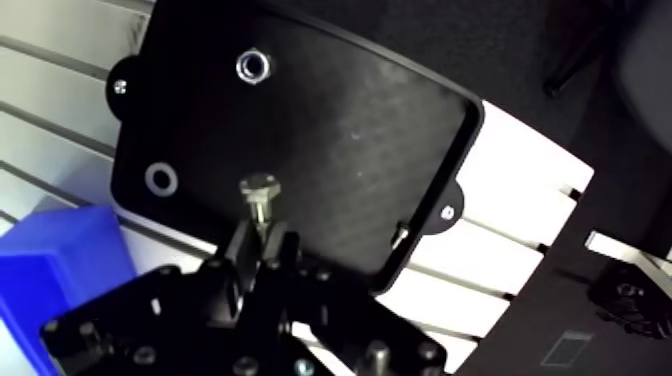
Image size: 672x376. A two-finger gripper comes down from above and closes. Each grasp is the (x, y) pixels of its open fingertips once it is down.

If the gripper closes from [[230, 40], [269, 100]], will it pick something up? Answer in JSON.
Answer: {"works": true}

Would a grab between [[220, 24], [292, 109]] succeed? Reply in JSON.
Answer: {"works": true}

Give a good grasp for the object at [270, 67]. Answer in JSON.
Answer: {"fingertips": [[245, 32], [269, 97]]}

